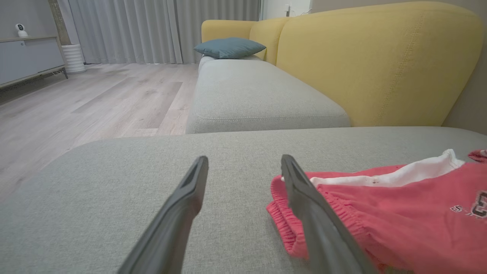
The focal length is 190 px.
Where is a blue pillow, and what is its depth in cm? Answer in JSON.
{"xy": [234, 48], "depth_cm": 153.1}
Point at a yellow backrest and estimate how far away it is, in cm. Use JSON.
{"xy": [386, 56], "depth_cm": 53.8}
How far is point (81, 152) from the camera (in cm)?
34.3
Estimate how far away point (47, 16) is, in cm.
218.1
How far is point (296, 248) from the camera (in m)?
0.15
